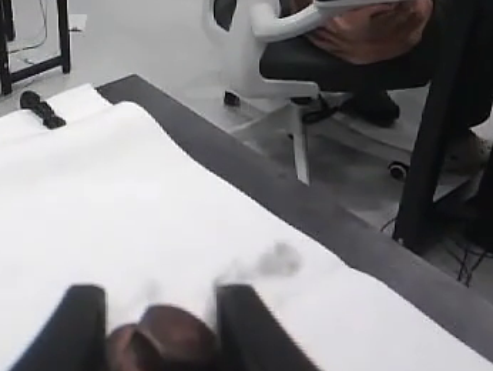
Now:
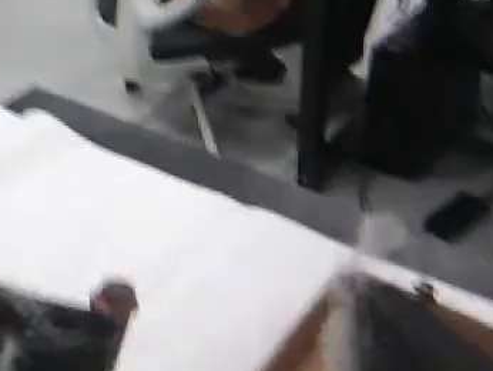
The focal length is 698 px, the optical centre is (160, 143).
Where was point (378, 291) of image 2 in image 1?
on the gripper
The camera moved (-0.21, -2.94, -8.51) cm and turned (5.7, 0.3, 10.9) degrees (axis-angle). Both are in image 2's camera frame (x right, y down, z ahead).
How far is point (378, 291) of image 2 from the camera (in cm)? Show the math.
In image 1: it moves with the camera, so can't triangulate
Estimated depth ≈ 11.3 cm
